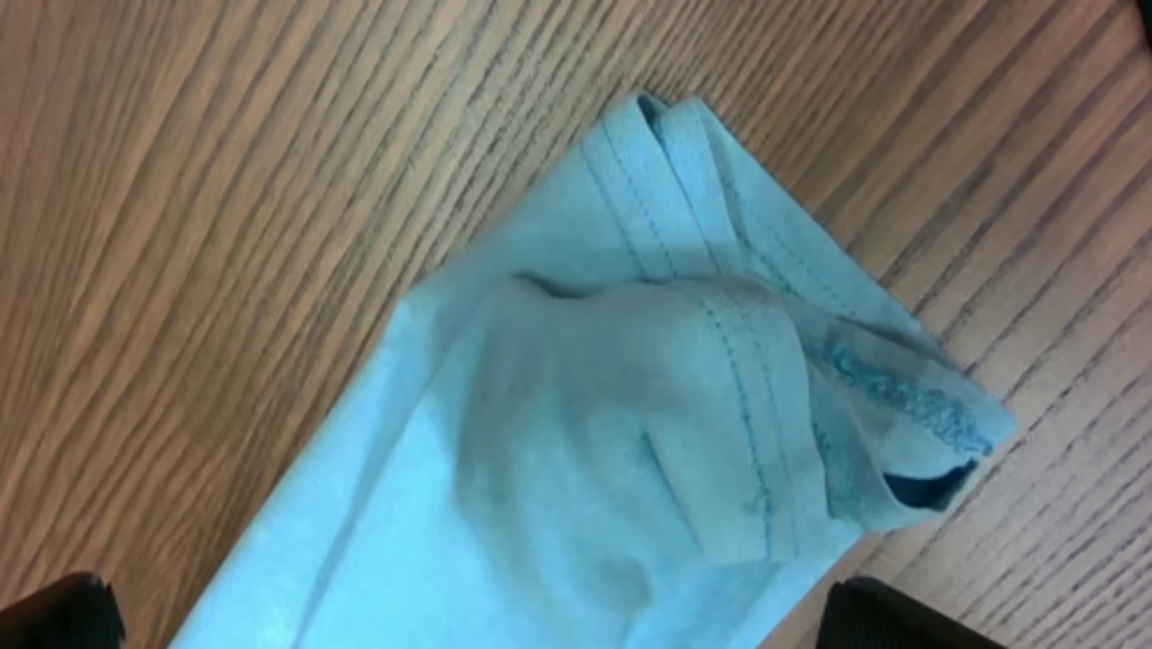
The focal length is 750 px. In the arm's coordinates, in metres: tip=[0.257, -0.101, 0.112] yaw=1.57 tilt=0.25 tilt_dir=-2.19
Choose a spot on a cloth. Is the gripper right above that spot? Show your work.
Cloth: pixel (652, 404)
Where the gripper would land: (541, 402)
Gap right in the picture ≈ 0.024 m
Gap up in the picture ≈ 0.003 m
Picture right, in the arm's axes = (cos(yaw), sin(yaw)) = (cos(1.57), sin(1.57)) = (0.001, 1.000)
Picture up, in the arm's axes = (-sin(yaw), cos(yaw)) = (-1.000, 0.001)
Move = gap right · picture right + gap up · picture up = 0.024 · (0.001, 1.000) + 0.003 · (-1.000, 0.001) = (-0.003, 0.024) m
Target = tip + move = (0.257, -0.101) + (-0.003, 0.024) = (0.254, -0.077) m
Distance to move = √((-0.003)² + 0.024²) = 0.024 m
Lined up (within 0.02 m)? 0.024 ≥ 0.02, so no
